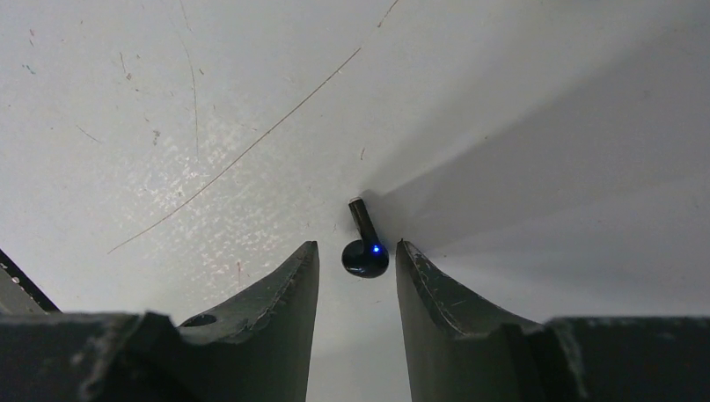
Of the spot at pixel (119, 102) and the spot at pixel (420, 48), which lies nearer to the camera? I'd say the spot at pixel (420, 48).
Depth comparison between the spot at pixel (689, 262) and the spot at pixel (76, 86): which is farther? It's the spot at pixel (76, 86).
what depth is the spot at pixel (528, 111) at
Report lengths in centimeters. Close to 11.5 cm.
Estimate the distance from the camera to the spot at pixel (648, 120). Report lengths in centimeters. That's 10.6 cm.
